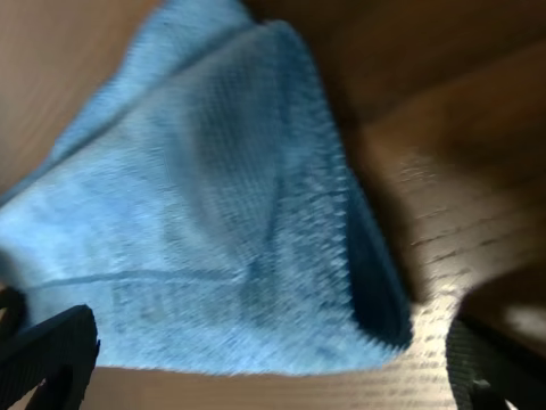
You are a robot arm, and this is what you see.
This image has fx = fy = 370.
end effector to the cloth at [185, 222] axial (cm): 3.9
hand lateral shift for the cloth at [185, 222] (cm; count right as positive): -2.8
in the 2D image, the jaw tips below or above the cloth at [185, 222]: below
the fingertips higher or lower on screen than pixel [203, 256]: lower
